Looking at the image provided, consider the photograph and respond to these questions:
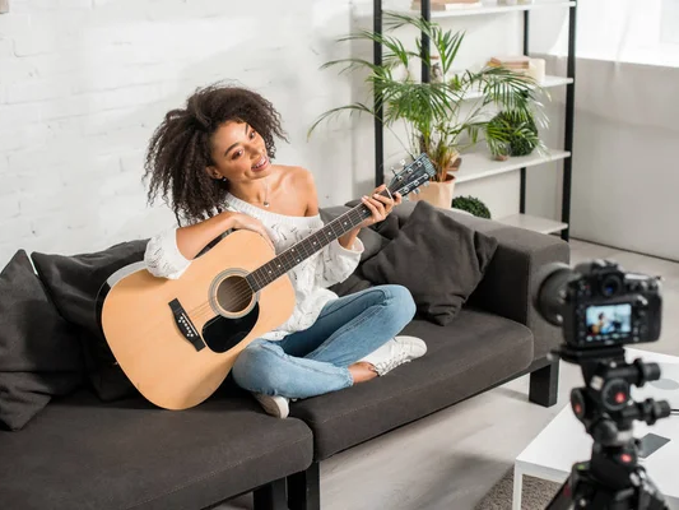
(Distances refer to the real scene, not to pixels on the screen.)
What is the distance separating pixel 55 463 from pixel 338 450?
69cm

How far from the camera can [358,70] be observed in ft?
14.2

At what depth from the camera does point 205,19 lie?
3.82 m

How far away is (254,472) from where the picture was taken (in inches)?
98.5

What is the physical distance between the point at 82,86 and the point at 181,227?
1.03 meters

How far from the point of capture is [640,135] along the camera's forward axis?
15.7 feet

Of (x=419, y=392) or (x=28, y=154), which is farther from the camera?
(x=28, y=154)

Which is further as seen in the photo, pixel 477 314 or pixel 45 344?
pixel 477 314

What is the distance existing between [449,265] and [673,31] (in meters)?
2.05

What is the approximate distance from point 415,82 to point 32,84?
64.1 inches

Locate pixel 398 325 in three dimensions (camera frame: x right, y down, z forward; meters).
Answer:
(0.16, 0.19, 2.90)

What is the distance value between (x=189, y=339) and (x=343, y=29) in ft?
6.23

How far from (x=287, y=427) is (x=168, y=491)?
0.36 meters

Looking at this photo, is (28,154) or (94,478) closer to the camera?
(94,478)

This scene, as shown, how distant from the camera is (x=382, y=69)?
412 cm

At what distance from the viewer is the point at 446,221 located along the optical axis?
131 inches

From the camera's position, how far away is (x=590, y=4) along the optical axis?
4.86 m

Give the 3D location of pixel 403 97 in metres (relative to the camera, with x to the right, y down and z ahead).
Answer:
(0.23, -0.58, 3.99)

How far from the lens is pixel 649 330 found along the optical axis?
1.58m

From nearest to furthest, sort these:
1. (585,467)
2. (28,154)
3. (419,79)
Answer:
(585,467) → (28,154) → (419,79)

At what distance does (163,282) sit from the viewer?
270 centimetres

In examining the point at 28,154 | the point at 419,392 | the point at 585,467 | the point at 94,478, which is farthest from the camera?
the point at 28,154

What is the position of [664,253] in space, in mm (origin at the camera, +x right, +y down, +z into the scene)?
(1458, -9, 4853)
